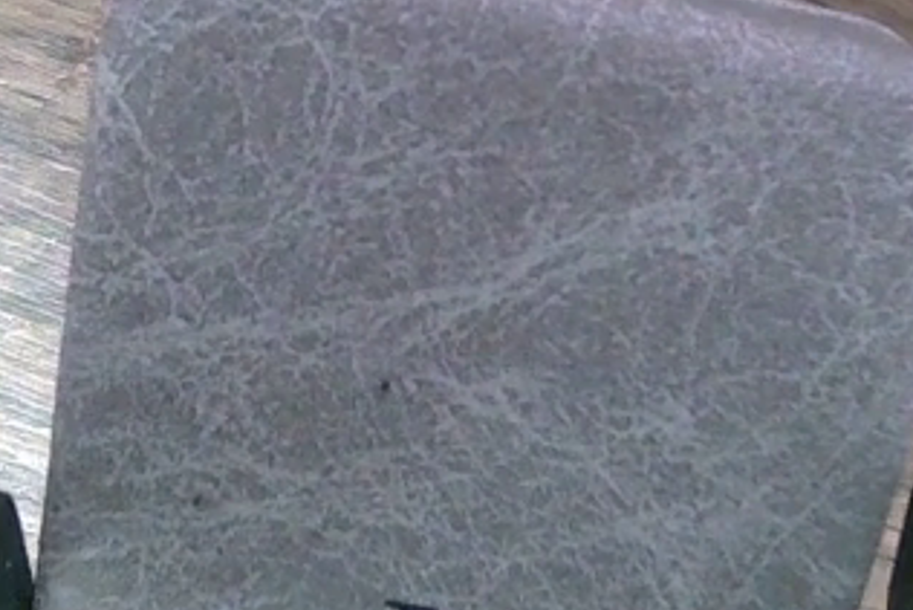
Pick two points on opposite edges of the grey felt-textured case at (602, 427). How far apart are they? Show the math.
Actual span ~ 6.4 cm
Opposite edges: (60, 361), (901, 464)
Span in the image = sqrt((901 - 60)**2 + (464 - 361)**2) = 847 px
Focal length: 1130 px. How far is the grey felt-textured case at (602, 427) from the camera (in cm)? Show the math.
Depth = focal length * actual span / span in the image = 1130 * 6.4 / 847 = 8.5 cm
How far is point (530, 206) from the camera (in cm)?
8.1
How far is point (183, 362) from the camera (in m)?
0.08
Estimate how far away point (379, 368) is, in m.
0.08
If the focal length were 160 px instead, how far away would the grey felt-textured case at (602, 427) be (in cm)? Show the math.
Depth = focal length * actual span / span in the image = 160 * 6.4 / 847 = 1.2 cm
